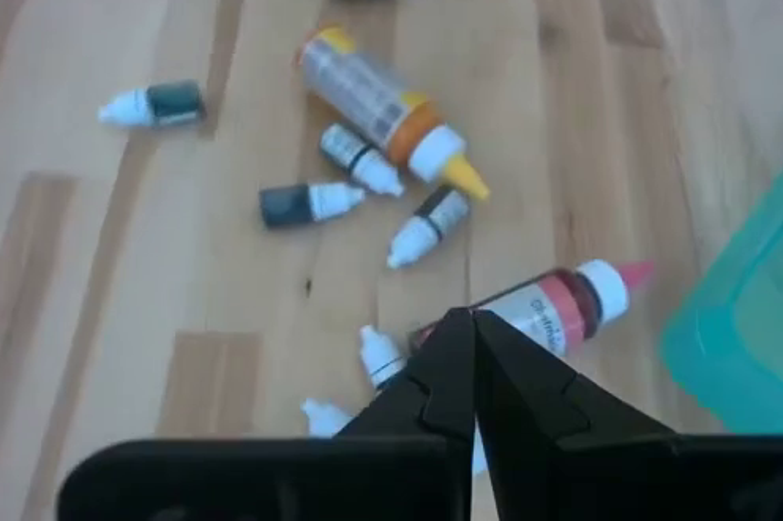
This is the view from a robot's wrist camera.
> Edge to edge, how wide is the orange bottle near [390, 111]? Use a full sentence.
A gripper closing on the orange bottle near [390, 111] needs an opening of about 3.3 centimetres.
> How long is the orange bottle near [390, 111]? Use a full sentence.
The real-world length of the orange bottle near [390, 111] comes to approximately 11.8 centimetres.
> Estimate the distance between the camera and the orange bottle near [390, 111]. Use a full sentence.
The camera sees the orange bottle near [390, 111] at a depth of 24.5 centimetres.
